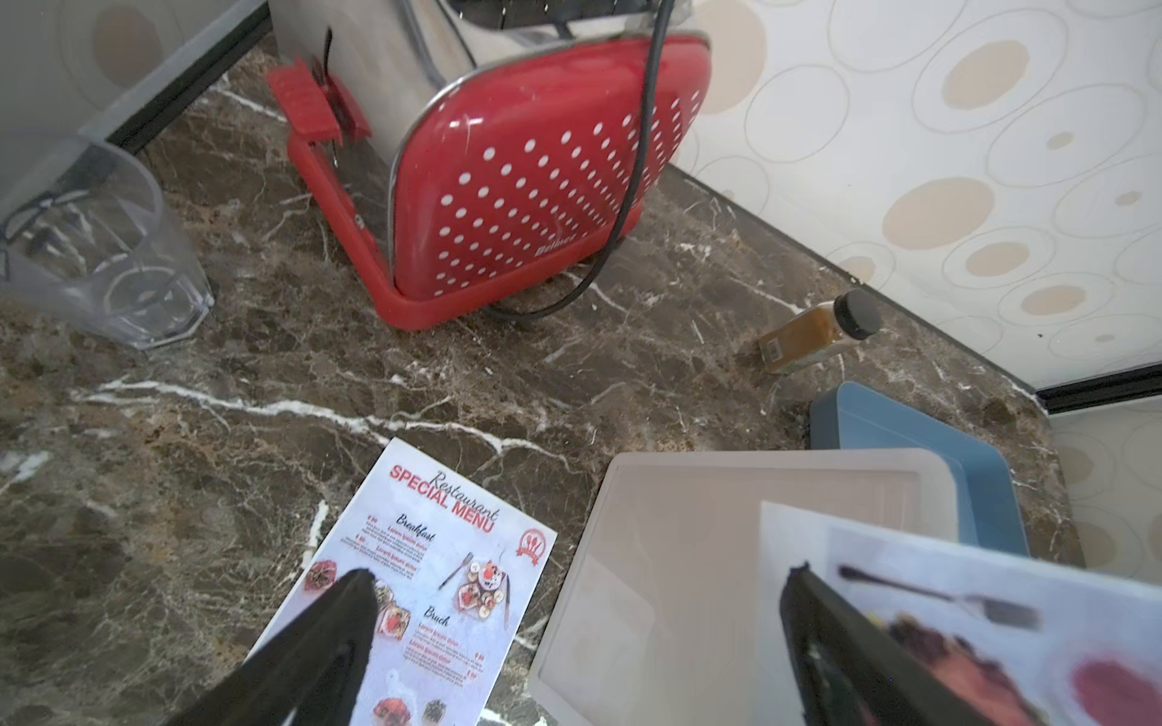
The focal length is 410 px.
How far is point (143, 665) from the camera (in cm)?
21.6
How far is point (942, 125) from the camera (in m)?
0.427
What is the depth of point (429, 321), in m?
0.309
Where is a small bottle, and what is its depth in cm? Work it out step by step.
Position in the image: (833, 326)
Endpoints: (809, 309), (829, 356)
Size in pixels = sqrt((829 - 809)**2 + (356 - 309)**2) = 51 px
True size ~ 4.7 cm
Distance = focal length * true size / size in pixels = 410 * 4.7 / 51 = 37.8 cm
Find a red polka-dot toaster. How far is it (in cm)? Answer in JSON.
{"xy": [466, 137], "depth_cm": 18.7}
